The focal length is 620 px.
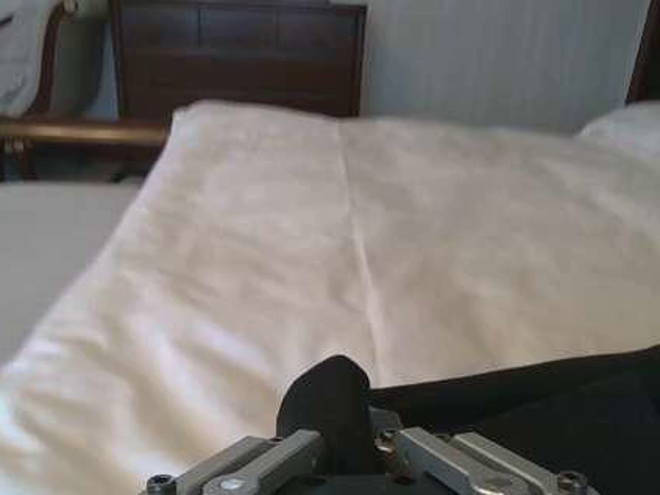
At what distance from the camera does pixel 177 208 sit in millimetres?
822

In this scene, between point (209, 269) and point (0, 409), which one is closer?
point (0, 409)

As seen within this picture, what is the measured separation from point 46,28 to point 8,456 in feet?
8.429

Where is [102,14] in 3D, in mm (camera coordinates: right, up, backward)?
(-1011, 1028, -2736)

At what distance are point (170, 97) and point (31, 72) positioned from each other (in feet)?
1.954

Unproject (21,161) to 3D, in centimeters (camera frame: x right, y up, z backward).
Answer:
(-133.4, 36.9, -262.2)

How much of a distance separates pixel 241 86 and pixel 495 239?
2.341 m

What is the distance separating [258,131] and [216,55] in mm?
1756

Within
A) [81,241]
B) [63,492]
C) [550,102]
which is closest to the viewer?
[63,492]

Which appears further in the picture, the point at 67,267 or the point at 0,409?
the point at 67,267

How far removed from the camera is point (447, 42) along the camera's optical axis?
334.1cm

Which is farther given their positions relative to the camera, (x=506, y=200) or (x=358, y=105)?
(x=358, y=105)

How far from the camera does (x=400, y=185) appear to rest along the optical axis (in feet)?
3.053

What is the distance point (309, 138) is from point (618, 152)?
712mm

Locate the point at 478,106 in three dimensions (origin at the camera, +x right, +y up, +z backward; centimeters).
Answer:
(81.6, 77.5, -347.0)

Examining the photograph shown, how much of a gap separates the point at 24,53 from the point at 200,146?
6.596ft

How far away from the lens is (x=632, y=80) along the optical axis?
3.382m

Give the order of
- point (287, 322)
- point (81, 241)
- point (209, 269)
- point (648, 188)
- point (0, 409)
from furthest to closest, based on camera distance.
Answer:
point (81, 241) → point (648, 188) → point (209, 269) → point (287, 322) → point (0, 409)

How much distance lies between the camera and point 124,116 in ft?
9.585

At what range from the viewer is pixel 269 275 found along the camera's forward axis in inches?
23.73

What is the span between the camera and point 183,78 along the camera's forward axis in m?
2.857

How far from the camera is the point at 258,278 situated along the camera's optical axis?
59.4cm

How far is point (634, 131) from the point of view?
1.471 metres
